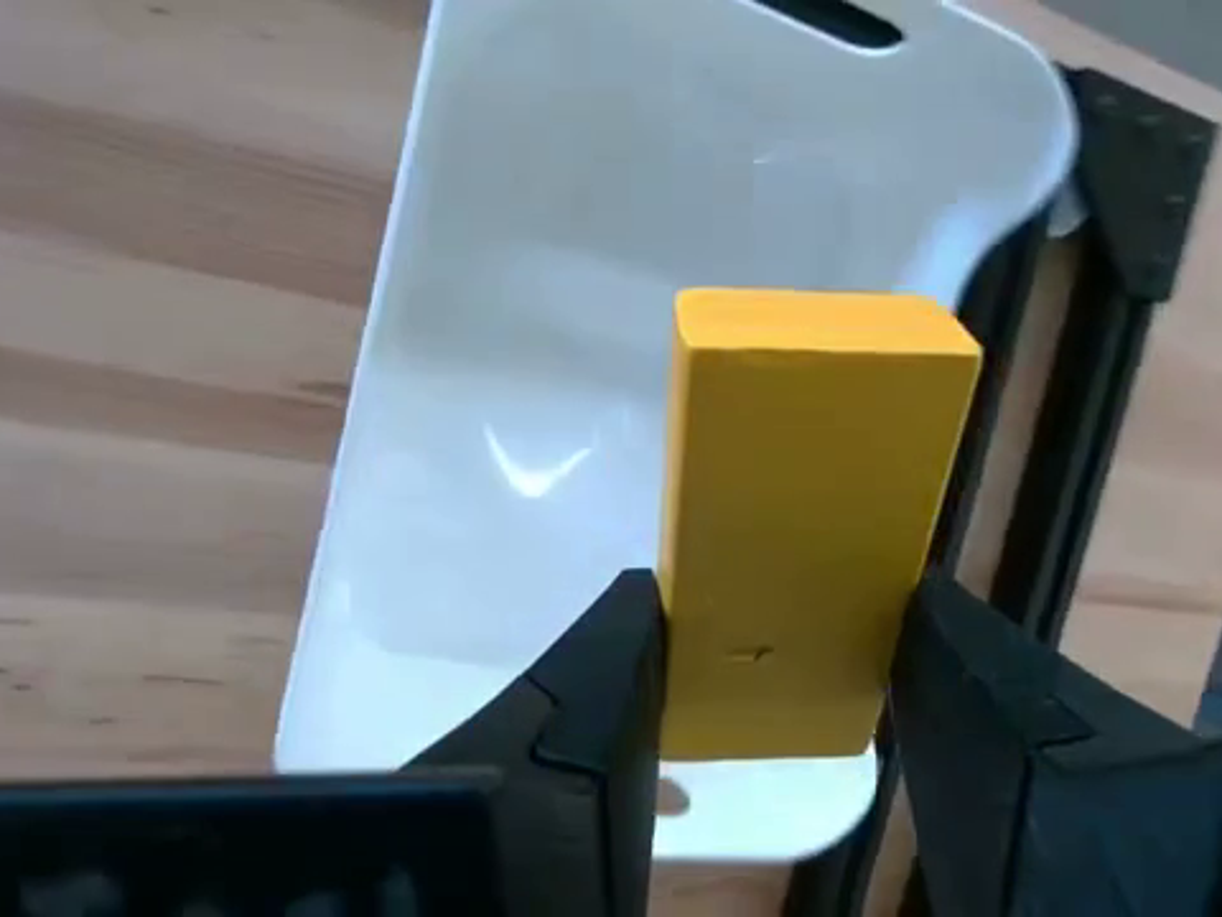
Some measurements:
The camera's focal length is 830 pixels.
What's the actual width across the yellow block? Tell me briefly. Just about 1.1 in.
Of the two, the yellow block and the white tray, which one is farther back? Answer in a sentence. That would be the white tray.
